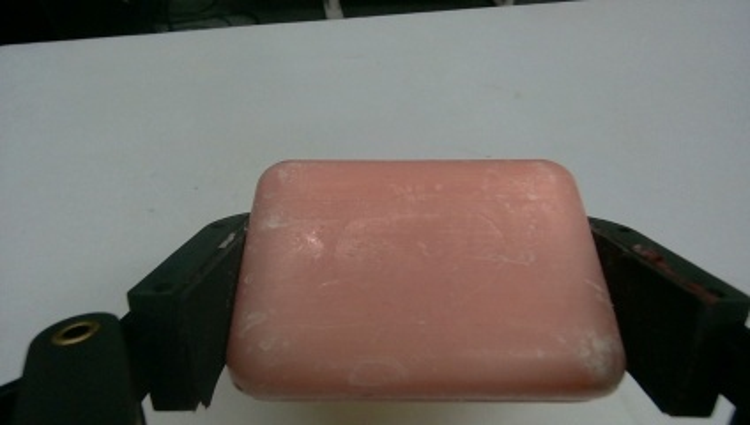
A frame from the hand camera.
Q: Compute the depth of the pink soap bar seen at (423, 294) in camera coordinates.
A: It's 7.3 cm away.
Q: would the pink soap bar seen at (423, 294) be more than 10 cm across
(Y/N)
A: N
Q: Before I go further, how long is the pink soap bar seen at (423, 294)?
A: I'd guess 7.2 cm.
